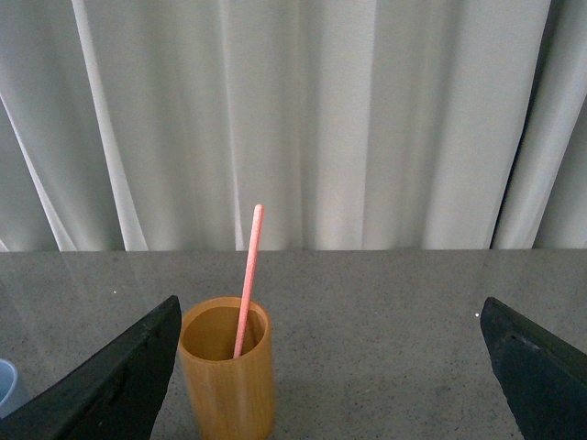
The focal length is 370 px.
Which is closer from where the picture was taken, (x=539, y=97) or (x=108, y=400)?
(x=108, y=400)

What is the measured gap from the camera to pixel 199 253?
646 mm

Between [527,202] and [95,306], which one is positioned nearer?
[95,306]

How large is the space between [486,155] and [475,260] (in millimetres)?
175

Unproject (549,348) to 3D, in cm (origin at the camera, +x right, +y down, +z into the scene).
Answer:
(5.4, 2.6, 7.7)

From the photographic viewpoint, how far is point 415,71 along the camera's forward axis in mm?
510

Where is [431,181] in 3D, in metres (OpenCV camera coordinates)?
(0.226, -0.072, 0.600)

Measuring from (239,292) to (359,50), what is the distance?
0.38 meters

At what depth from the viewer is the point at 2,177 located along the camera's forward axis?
1.990ft

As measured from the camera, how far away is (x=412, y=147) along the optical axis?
571 mm

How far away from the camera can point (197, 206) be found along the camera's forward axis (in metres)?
0.65

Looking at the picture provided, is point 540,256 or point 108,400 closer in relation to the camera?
point 108,400

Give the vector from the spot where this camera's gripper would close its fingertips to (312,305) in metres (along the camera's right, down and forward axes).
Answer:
(0.018, 0.094, 0.424)

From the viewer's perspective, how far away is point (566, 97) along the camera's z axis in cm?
50.4

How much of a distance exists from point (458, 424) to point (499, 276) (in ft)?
0.95

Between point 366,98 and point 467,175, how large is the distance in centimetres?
21.3

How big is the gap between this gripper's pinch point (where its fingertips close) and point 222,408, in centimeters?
25.4

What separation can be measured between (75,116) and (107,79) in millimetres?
114

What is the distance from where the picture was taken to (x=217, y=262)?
0.62 metres

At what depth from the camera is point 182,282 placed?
22.66 inches

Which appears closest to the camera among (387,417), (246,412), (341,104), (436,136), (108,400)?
(108,400)

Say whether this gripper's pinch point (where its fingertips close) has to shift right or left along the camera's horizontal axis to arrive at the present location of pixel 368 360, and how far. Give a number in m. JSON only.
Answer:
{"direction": "right", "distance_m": 0.081}

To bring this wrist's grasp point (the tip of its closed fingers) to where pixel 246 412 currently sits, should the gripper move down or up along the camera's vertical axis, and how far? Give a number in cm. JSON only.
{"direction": "down", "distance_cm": 14.2}

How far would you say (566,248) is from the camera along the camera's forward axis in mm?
635

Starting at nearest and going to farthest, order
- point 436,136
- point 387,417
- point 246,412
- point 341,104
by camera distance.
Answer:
point 246,412, point 387,417, point 341,104, point 436,136

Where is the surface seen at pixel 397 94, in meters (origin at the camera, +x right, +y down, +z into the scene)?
(0.148, -0.185, 0.519)

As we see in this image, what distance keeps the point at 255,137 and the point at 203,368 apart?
1.180ft
